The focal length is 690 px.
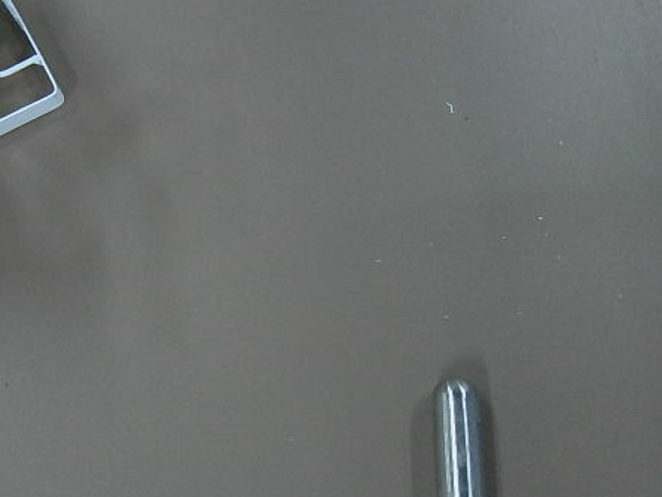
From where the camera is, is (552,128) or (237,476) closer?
(237,476)

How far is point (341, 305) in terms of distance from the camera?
15.12 inches

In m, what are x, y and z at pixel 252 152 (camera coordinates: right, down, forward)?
(-0.046, -0.055, 0.399)

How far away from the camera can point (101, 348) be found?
1.207 ft

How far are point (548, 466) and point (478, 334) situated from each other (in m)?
0.079

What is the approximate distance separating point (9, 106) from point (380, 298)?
23.8 cm

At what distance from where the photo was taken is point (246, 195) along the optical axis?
393 mm

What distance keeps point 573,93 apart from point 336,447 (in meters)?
0.252

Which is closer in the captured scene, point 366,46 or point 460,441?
point 460,441

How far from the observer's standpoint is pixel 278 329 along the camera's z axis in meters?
0.378

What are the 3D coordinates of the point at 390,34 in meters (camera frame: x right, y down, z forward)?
(0.036, -0.130, 0.422)

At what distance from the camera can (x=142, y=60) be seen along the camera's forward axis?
0.405 meters

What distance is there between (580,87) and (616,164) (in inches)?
2.05

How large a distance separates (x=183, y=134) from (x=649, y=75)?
0.935 feet

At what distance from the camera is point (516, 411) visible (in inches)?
14.96

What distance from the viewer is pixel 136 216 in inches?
15.16

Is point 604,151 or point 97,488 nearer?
point 97,488

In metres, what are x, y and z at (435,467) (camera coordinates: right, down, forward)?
(0.055, 0.117, 0.369)

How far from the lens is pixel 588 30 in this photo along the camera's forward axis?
43.4 centimetres

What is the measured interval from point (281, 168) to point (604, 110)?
0.198 meters

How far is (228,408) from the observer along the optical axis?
0.367 m
